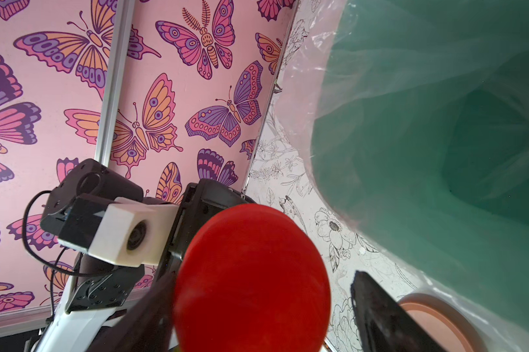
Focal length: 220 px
Distance from the claw tips to the red lid at pixel [251, 284] is estimated at 0.013 meters.
